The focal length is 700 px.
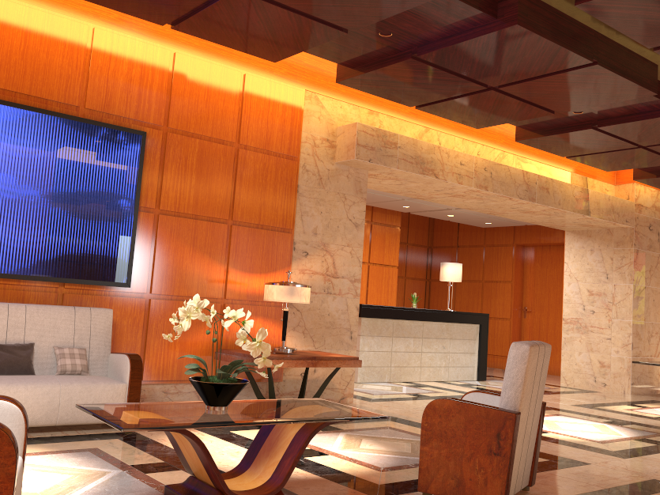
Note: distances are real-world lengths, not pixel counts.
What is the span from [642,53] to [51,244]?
21.4 ft

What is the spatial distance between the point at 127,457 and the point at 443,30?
3995mm

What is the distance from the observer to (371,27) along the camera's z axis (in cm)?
568

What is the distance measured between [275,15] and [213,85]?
6.11 feet

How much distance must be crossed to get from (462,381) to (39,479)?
28.2 feet

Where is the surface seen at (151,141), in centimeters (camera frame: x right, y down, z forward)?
(-169, -100, 662)

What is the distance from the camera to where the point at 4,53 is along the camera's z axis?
229 inches

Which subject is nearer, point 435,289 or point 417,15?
point 417,15

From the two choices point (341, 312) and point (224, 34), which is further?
point (341, 312)

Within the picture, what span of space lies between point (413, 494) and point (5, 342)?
3.36m

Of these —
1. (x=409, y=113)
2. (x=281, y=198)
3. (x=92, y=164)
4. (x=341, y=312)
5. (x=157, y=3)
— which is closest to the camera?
(x=157, y=3)

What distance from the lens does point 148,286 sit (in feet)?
21.7

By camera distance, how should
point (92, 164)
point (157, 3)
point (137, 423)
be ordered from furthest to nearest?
point (92, 164) → point (157, 3) → point (137, 423)

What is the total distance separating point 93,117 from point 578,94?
455 cm

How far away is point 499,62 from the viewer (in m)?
5.98

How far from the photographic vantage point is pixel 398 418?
7.20 meters

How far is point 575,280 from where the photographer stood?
12.4m

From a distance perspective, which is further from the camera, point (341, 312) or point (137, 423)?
point (341, 312)

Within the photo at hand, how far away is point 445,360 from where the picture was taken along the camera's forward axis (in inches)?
452

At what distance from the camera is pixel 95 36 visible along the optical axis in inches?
248

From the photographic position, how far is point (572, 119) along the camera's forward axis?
7.88m

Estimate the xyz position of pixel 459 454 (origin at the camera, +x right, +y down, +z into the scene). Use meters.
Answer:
(0.75, 1.19, 4.08)

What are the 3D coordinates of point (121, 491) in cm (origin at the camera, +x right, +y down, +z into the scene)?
(-115, 134, 392)
